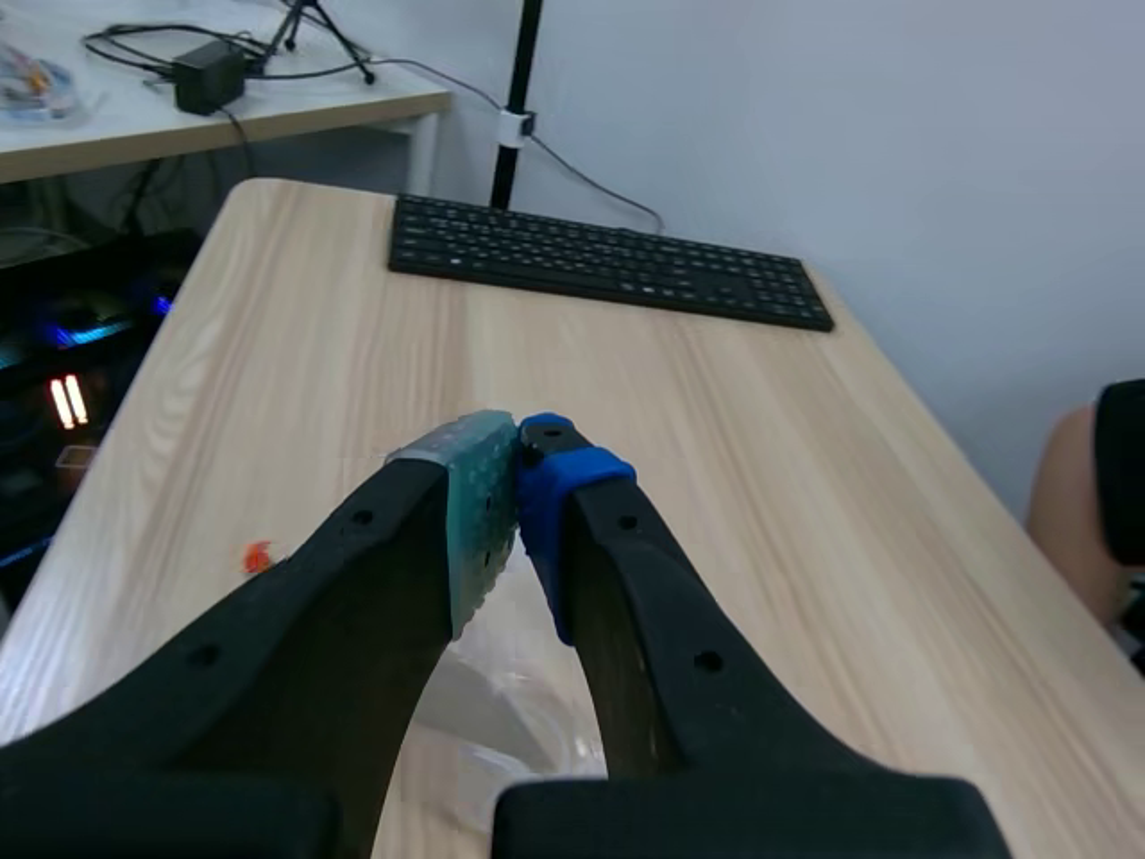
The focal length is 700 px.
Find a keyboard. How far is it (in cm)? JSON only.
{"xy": [439, 237], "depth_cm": 60.1}
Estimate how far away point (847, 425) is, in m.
0.552
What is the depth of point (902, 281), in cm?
71.8
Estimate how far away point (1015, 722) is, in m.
0.370
